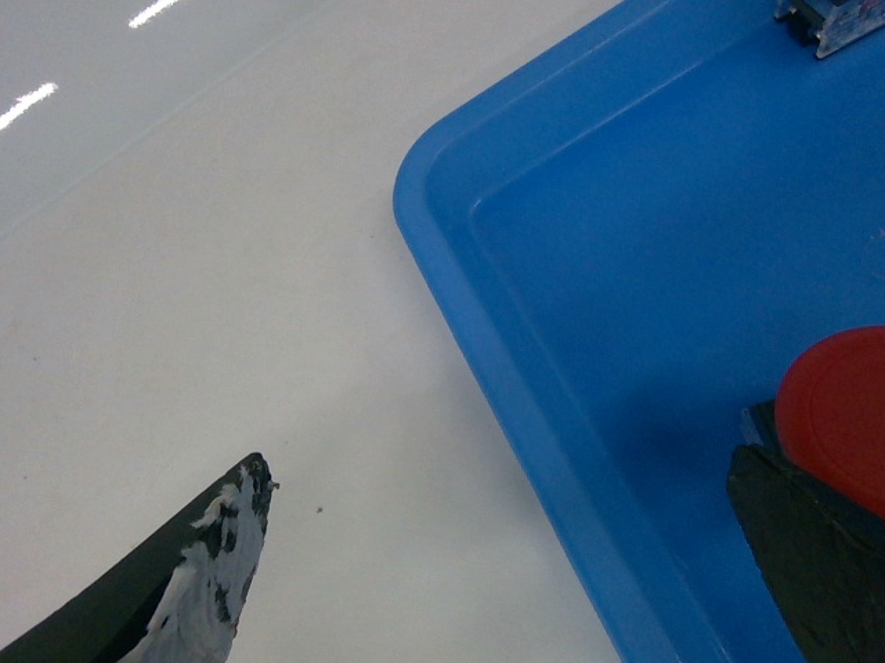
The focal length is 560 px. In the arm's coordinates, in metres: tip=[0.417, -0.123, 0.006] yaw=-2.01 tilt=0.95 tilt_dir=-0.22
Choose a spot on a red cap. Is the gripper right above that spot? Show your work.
Red cap: at (835, 415)
Spot straight below the gripper: (563, 506)
Error right in the picture ≈ 0.061 m
Error up in the picture ≈ 0.010 m
Picture right, in the arm's axes = (cos(yaw), sin(yaw)) = (cos(-2.01), sin(-2.01)) = (-0.425, -0.905)
Picture up, in the arm's axes = (-sin(yaw), cos(yaw)) = (0.905, -0.425)
Move = error right × picture right + error up × picture up = 0.061 × (-0.425, -0.905) + 0.010 × (0.905, -0.425) = (-0.017, -0.059) m
Goal = tip + move = (0.417, -0.123) + (-0.017, -0.059) = (0.400, -0.182) m
Distance to move = √((-0.017)² + (-0.059)²) = 0.061 m
Lined up (within 0.02 m)? 0.061 ≥ 0.02, so no
